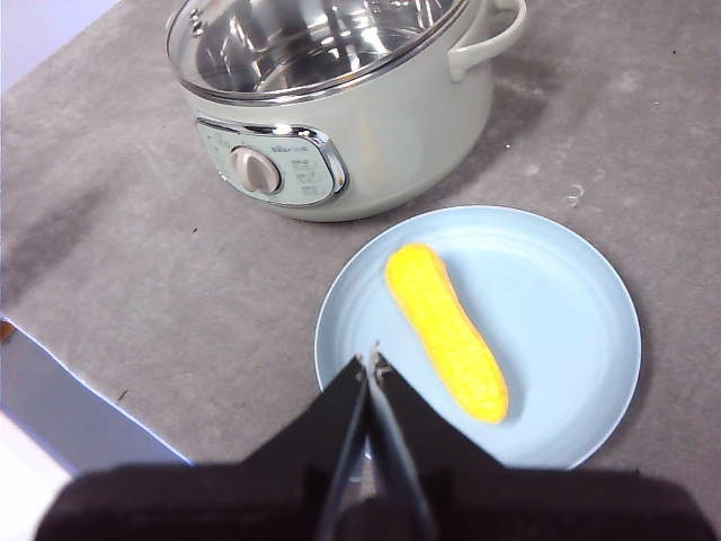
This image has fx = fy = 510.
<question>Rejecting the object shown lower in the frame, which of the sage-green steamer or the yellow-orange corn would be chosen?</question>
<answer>the sage-green steamer</answer>
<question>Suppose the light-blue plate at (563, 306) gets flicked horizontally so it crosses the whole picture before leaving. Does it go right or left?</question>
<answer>left</answer>
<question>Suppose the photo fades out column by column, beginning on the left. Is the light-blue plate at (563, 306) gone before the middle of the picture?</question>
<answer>no</answer>
